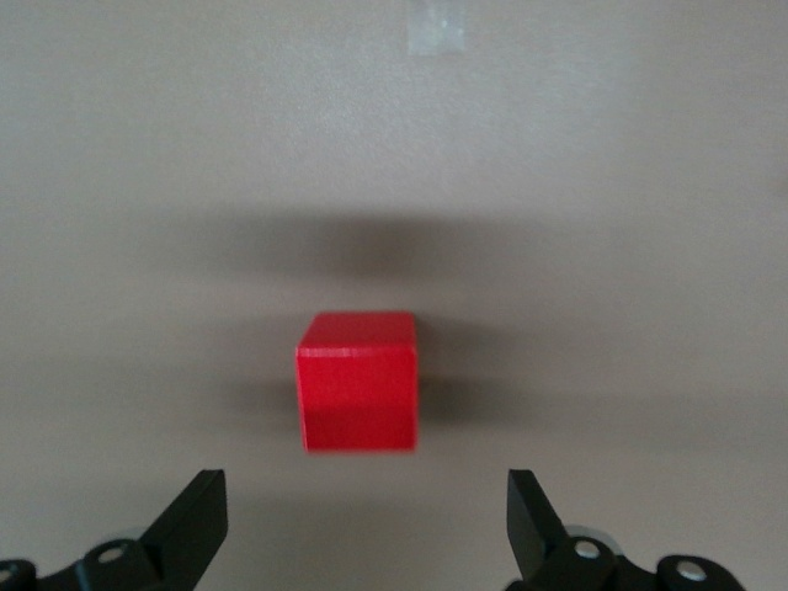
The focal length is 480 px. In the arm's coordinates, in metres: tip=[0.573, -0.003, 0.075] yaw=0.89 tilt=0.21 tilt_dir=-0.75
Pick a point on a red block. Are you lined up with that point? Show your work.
Red block: pixel (353, 356)
Where the gripper would land: (375, 416)
Error right in the image ~ -0.007 m
Error up in the image ~ 0.028 m
Image right, in the arm's axes = (cos(yaw), sin(yaw)) = (cos(0.89), sin(0.89)) = (0.629, 0.777)
Image up, in the arm's axes = (-sin(yaw), cos(yaw)) = (-0.777, 0.629)
Move = error right * image right + error up * image up = -0.007 * (0.629, 0.777) + 0.028 * (-0.777, 0.629) = (-0.026, 0.012) m
Goal = tip + move = (0.573, -0.003) + (-0.026, 0.012) = (0.547, 0.009) m
Distance to move = sqrt((-0.026)**2 + 0.012**2) = 0.029 m
Lined up (within 0.02 m)? 0.029 >= 0.02, so no
